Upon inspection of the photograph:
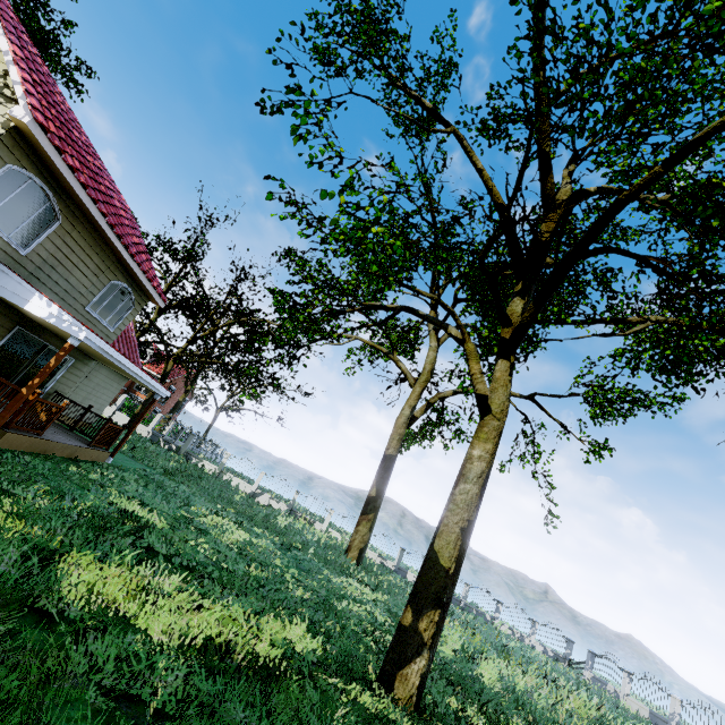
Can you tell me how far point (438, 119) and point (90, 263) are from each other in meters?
12.6

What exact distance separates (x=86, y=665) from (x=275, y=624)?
4.09 metres

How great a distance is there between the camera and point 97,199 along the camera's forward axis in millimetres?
10695

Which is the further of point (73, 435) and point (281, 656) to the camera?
point (73, 435)

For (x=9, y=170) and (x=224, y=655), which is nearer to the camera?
(x=224, y=655)

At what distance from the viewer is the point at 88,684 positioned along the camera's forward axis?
322 cm

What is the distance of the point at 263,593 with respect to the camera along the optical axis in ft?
26.0

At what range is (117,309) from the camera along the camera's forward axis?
46.1 ft

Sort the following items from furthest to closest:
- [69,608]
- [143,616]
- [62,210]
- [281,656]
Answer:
[62,210]
[281,656]
[143,616]
[69,608]

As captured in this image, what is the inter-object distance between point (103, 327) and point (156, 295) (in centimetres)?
233

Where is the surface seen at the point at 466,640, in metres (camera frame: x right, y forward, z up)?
(4.49, 15.71, -12.05)

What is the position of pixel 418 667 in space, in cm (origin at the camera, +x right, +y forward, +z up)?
(98, 634, -534)

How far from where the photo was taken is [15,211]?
29.6 ft

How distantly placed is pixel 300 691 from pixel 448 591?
130 inches

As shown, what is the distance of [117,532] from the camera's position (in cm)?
644

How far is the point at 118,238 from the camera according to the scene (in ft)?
38.5

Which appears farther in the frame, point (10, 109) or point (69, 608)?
point (10, 109)

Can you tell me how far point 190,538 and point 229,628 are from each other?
4902 mm

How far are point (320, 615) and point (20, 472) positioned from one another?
282 inches

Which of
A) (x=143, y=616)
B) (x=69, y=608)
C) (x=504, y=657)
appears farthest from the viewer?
(x=504, y=657)

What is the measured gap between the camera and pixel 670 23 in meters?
10.1

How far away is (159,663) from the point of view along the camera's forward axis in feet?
13.1

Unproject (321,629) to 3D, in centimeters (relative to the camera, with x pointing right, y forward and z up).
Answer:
(-88, 772, -568)
